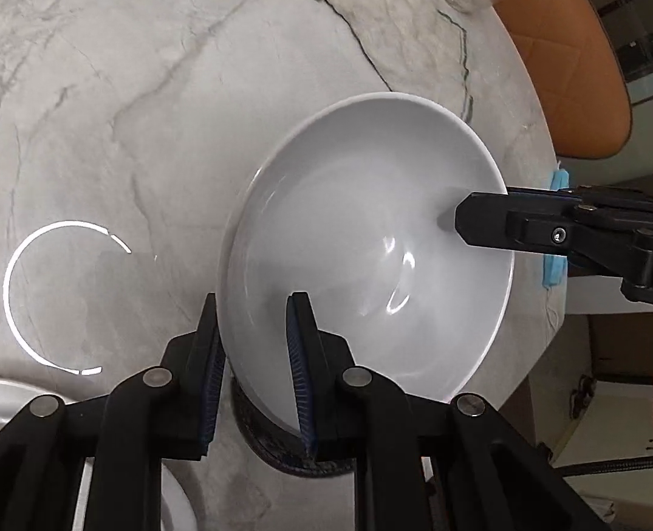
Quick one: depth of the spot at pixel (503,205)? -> 11.3 centimeters
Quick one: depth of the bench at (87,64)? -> 17.9 centimeters
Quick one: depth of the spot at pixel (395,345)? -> 14.5 centimeters
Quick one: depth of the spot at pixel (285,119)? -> 24.8 centimeters
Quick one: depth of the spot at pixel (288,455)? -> 19.2 centimeters
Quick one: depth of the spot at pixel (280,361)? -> 12.8 centimeters
